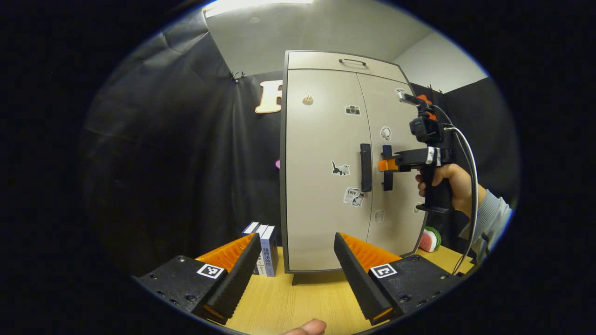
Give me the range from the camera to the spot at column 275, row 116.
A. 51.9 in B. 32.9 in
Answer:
B. 32.9 in
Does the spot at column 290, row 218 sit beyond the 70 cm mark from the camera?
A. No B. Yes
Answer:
A. No
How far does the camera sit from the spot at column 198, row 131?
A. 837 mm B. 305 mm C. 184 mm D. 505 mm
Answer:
D. 505 mm
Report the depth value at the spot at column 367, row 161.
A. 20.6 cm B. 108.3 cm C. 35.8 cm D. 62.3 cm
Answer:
C. 35.8 cm
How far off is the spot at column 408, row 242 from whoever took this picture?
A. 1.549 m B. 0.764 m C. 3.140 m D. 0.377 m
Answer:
D. 0.377 m
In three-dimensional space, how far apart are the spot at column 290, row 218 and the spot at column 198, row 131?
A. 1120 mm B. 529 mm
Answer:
B. 529 mm
